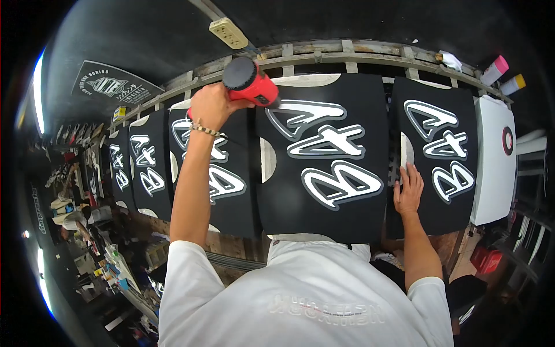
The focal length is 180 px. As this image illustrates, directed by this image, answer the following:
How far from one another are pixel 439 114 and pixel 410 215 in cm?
36.8

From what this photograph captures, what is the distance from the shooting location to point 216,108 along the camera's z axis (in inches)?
12.01

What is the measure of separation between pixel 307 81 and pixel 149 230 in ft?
9.38

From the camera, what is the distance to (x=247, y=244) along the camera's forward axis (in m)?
1.49

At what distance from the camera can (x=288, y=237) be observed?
592 mm

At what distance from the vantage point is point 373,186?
0.51 meters

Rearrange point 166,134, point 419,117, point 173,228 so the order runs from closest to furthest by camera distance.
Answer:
point 173,228 → point 419,117 → point 166,134

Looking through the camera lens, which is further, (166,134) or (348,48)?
(166,134)

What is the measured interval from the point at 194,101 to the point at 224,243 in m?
1.50

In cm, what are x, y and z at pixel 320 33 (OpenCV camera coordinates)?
(11.2, -48.1, 46.1)

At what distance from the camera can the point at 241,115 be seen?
56.5 centimetres

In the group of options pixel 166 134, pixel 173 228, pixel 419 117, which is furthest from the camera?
pixel 166 134

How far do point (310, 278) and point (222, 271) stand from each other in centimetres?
175.2

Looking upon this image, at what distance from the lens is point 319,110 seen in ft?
1.68

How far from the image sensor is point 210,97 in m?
0.30

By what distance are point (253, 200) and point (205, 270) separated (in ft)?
1.16

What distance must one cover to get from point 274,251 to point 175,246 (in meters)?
0.36

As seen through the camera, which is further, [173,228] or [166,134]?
[166,134]

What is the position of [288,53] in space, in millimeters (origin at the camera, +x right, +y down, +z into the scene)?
(3, -430, 526)

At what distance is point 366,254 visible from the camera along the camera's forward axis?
0.52m

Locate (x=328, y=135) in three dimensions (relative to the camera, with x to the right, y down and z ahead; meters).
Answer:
(0.124, -0.118, 0.519)

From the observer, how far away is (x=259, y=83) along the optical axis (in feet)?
1.02
